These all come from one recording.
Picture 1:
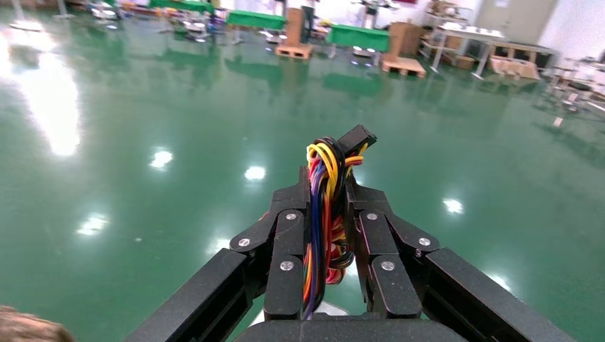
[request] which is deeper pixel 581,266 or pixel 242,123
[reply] pixel 242,123
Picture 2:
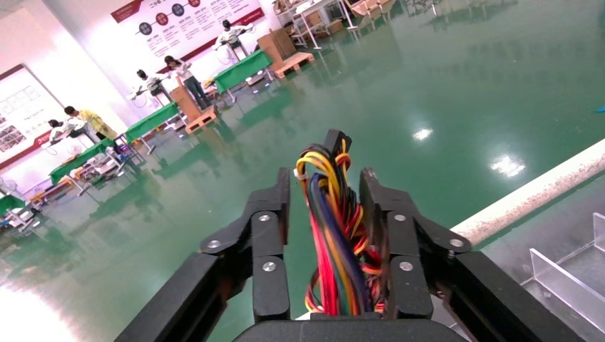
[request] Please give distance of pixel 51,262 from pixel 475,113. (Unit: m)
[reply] 4.29
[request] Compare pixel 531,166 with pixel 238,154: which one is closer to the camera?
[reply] pixel 531,166
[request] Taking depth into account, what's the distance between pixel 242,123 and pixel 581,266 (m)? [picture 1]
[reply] 2.81
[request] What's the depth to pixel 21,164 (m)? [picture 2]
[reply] 5.77
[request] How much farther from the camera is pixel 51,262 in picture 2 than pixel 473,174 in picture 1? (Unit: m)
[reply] 0.49
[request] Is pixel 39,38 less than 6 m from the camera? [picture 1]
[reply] Yes.
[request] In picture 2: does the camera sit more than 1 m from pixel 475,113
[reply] Yes.
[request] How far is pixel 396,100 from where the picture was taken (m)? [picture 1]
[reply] 4.29
